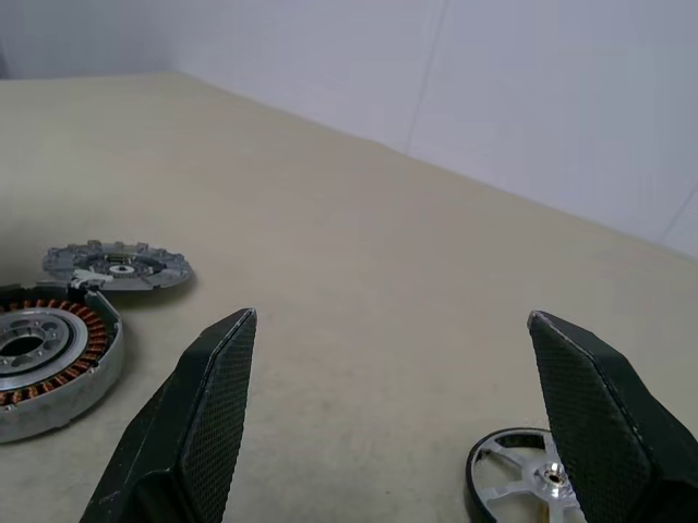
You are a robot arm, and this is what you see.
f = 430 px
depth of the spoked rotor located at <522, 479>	19.3 cm.
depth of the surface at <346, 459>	21.2 cm.
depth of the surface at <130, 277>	28.0 cm.
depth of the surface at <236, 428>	8.7 cm.
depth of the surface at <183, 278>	29.3 cm.
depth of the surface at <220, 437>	7.7 cm.
